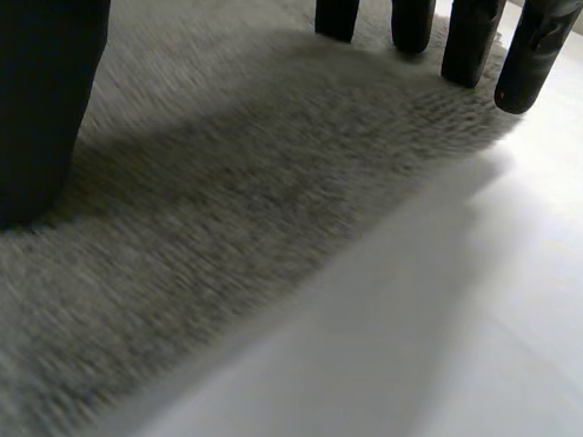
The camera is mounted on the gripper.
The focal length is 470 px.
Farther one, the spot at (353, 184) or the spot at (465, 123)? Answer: The spot at (465, 123)
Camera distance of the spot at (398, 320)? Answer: ~0.136 m
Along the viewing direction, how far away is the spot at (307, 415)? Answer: ~0.110 m
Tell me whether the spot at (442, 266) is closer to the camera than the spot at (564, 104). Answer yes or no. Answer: Yes
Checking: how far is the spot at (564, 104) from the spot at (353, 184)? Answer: ~0.224 m
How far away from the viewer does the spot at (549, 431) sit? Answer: ~0.117 m
